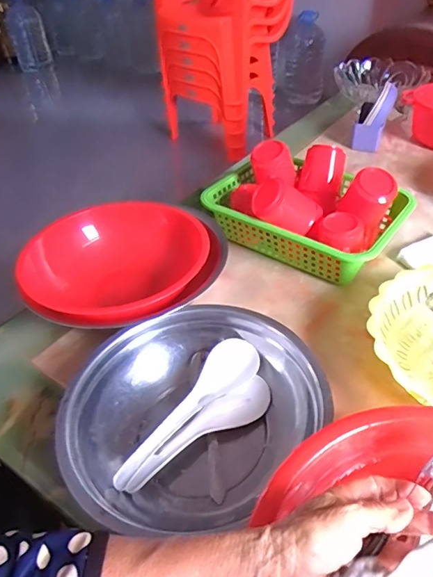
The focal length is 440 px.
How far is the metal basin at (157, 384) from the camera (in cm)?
47.1
